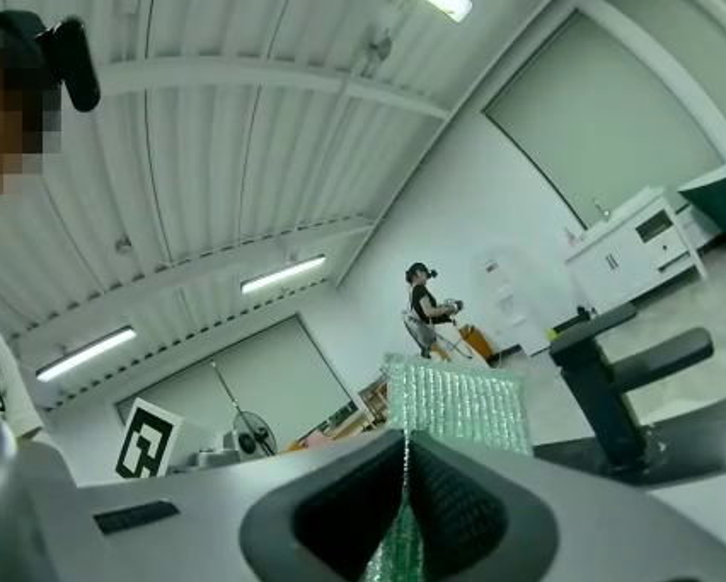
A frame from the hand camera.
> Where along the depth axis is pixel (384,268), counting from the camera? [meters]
Pixel (384,268) sits 4.25 metres from the camera.
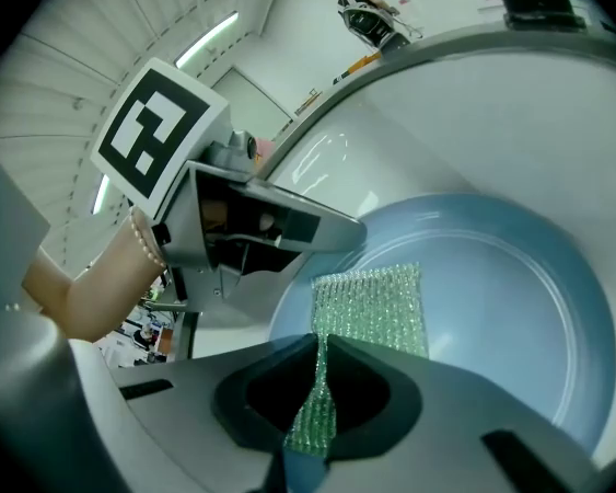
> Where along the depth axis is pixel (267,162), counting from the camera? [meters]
Pixel (267,162) sits 0.20 metres from the camera.
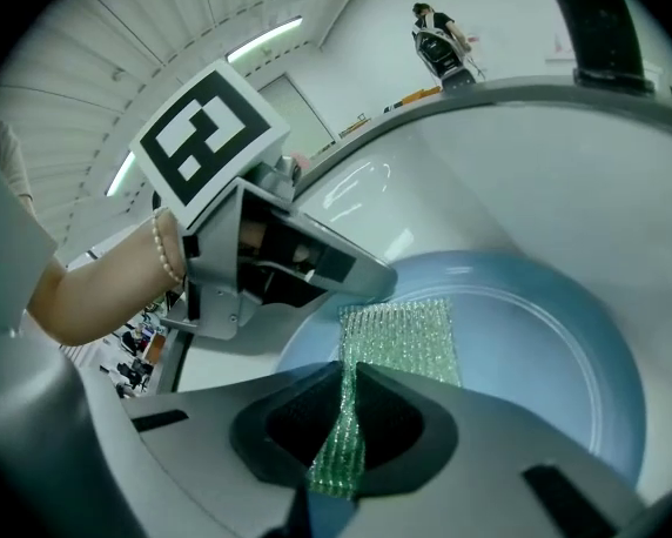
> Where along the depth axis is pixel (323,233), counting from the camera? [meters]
Pixel (323,233) sits 0.10 metres from the camera.
